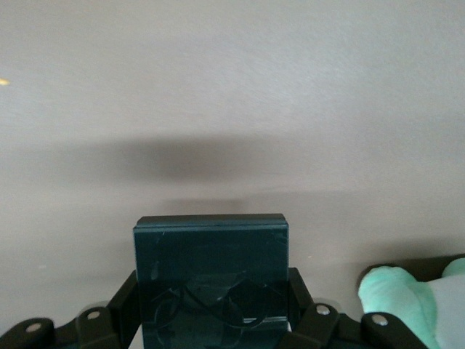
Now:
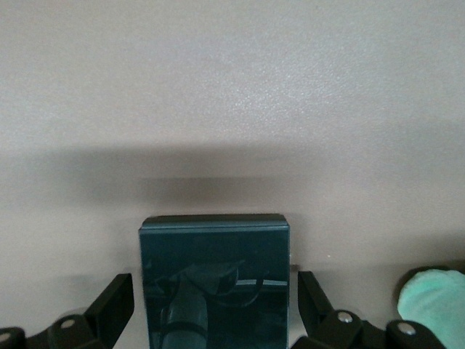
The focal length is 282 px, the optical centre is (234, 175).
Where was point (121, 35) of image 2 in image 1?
[164, 103]
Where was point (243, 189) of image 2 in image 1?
[249, 209]
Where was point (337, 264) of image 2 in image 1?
[316, 261]
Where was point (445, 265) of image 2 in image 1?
[394, 262]
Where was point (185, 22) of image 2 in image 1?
[208, 94]
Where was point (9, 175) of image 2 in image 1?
[84, 199]
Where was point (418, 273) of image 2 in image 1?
[372, 269]
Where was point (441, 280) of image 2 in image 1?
[387, 273]
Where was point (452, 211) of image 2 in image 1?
[399, 225]
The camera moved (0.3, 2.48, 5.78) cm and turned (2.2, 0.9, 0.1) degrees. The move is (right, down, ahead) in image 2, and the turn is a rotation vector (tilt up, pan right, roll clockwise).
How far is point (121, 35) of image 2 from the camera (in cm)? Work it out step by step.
Same point in image 1: (164, 103)
Lens distortion: small
Without the rotation = (164, 103) rotated by (-2.2, -0.9, -0.1) degrees = (160, 114)
Shift in y = 114 - 35 = 79 px
Pixels from centre = 114 - 175 = -61 px
Depth = (focal length * move down - pixels from centre * move ahead) / shift = (282 * 2.48 - (-61) * 5.78) / 79 = (699.36 - (-352.58)) / 79 = 1051.94 / 79 = 13.3 cm
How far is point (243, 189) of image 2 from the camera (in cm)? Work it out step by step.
Same point in image 1: (249, 209)
Lens distortion: small
Without the rotation = (249, 209) rotated by (-2.2, -0.9, -0.1) degrees = (245, 220)
Shift in y = 220 - 189 = 31 px
Pixels from centre = 220 - 175 = 45 px
Depth = (focal length * move down - pixels from centre * move ahead) / shift = (282 * 2.48 - 45 * 5.78) / 31 = (699.36 - 260.1) / 31 = 439.26 / 31 = 14.2 cm
